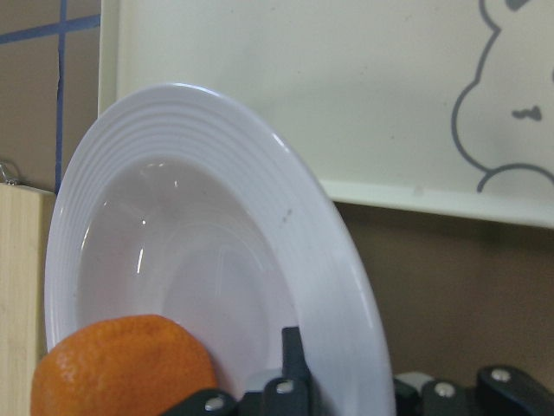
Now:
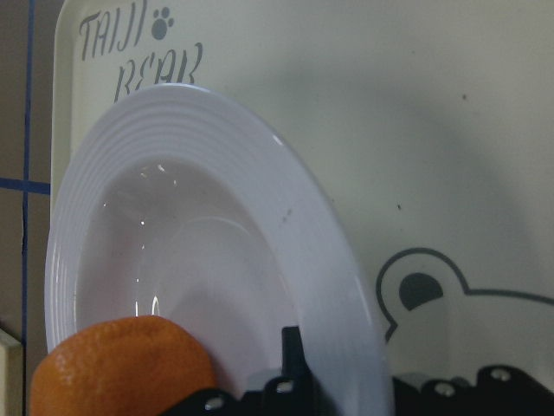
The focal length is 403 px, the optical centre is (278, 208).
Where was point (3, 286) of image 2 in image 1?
[33, 141]
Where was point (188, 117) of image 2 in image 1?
moved
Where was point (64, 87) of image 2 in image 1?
out of view
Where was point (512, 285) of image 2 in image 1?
out of view
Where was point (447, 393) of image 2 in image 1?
on the gripper
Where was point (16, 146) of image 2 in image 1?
out of view
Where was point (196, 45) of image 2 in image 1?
out of view
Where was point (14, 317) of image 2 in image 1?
[46, 170]
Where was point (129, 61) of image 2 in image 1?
out of view
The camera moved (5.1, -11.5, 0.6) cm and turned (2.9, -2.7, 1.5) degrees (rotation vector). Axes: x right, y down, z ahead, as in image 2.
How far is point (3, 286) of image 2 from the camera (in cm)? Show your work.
Same point in image 1: (33, 141)
Lens distortion: small
Corrected for the turn = (33, 141) rotated by (-2.9, 2.7, -1.5) degrees = (58, 169)
Disparity in y = 169 - 286 = -117 px
Pixels from centre = 169 - 208 = -39 px
Depth = (focal length * move down - pixels from centre * move ahead) / disparity = (403 * (-11.5) - (-39) * 0.6) / (-117) = (-4634.5 - (-23.4)) / (-117) = -4611.1 / (-117) = 39.4 cm
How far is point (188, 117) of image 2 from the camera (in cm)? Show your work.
Same point in image 1: it moved, so can't triangulate
Depth: about 14.6 cm
